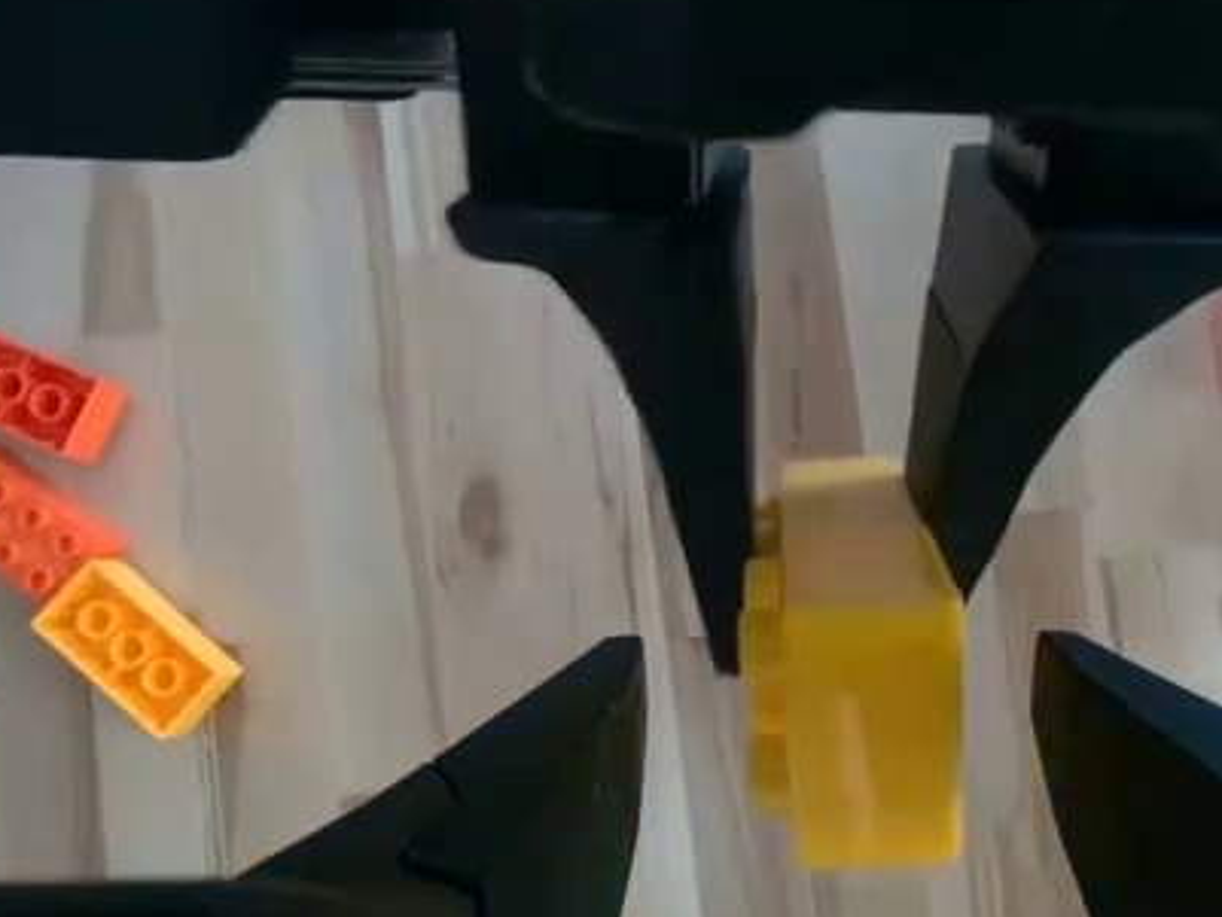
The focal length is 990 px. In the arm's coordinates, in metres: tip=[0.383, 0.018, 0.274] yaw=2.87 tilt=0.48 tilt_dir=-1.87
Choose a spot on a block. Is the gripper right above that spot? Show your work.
Block: at (111, 623)
Spot straight below the gripper: (847, 668)
Offset right in the image ~ -0.245 m
Offset up in the image ~ 0.004 m
Image right, in the arm's axes = (cos(yaw), sin(yaw)) = (cos(2.87), sin(2.87)) = (-0.963, 0.268)
Image up, in the arm's axes = (-sin(yaw), cos(yaw)) = (-0.268, -0.963)
Move = offset right * image right + offset up * image up = -0.245 * (-0.963, 0.268) + 0.004 * (-0.268, -0.963) = (0.235, -0.070) m
Target = tip + move = (0.383, 0.018) + (0.235, -0.070) = (0.618, -0.052) m
Distance to move = sqrt(0.235**2 + (-0.070)**2) = 0.245 m
Lined up (within 0.02 m)? 0.245 >= 0.02, so no
